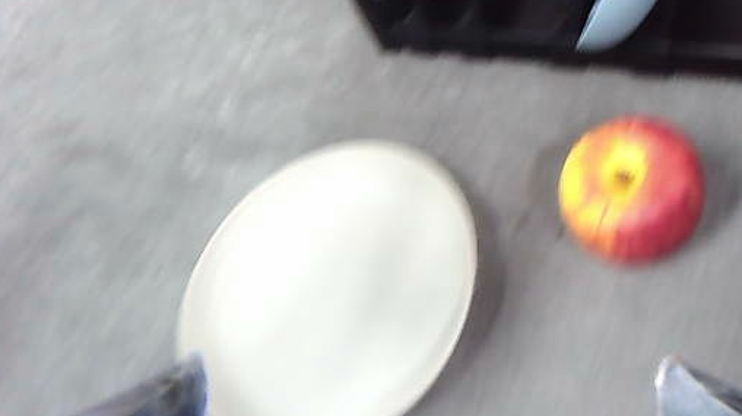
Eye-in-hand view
Looking at the apple and the plate, the one further back is the plate.
The apple is approximately 69 millimetres in width.
The plate at 324,310 and the apple at 633,189 sit about 209 millimetres from each other.
